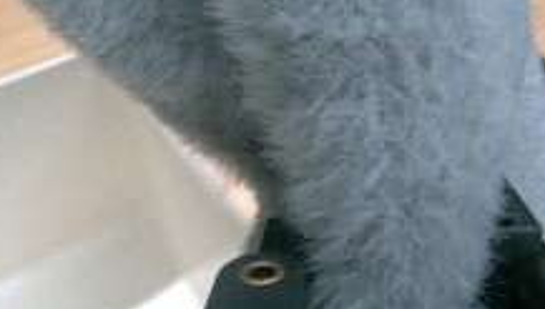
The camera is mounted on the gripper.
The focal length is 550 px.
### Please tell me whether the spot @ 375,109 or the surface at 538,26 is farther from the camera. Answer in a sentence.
Comparing the spot @ 375,109 with the surface at 538,26, the object at greater depth is the surface at 538,26.

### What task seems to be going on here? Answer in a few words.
Handling a fuzzy item near a container

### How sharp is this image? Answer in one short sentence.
The image is a bit soft and low in resolution, though individual fibers can still be made out.

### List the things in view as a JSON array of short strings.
["fuzzy gray-blue item", "white container", "black part with a brass-colored ring", "wood-colored surface"]

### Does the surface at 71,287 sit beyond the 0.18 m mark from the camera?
Yes

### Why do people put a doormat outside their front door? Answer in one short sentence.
It lets people wipe dirt and water off their shoes before going inside.

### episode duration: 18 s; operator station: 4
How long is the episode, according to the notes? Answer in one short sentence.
The episode lasts 18 seconds.

